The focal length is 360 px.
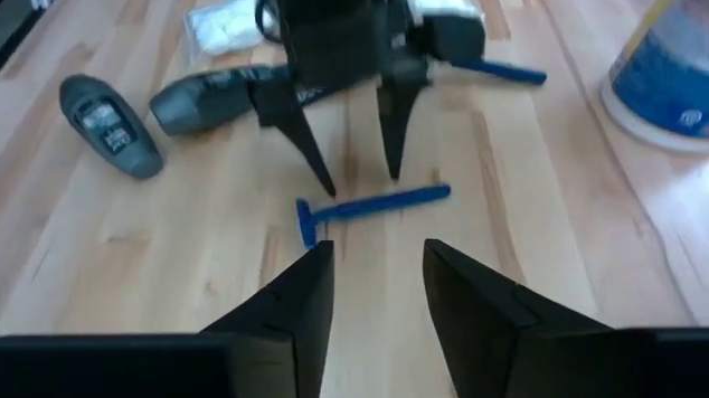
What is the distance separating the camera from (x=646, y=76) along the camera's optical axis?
0.866 feet

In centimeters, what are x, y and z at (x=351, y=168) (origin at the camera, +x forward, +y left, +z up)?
(29.4, 0.2, 2.5)

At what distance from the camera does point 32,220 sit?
28.3 centimetres

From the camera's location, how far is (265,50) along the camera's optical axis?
37.6 centimetres

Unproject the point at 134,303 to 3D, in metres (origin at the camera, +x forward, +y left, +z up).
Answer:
(0.245, 0.149, -0.071)

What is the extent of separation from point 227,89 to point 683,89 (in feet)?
1.102

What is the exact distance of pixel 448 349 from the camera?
0.293ft

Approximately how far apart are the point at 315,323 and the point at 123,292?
0.235m

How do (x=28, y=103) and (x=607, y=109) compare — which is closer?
(x=607, y=109)

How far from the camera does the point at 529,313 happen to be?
64 millimetres

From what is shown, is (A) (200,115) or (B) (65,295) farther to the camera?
(A) (200,115)

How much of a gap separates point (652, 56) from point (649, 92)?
2.5cm

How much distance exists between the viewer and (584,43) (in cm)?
35.6

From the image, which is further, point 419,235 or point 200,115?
point 200,115

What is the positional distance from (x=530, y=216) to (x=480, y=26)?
136mm

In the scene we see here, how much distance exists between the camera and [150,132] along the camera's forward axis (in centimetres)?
32.6

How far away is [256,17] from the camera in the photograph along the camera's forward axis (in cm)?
36.5

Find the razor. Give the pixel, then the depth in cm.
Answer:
(370, 206), 27.1 cm
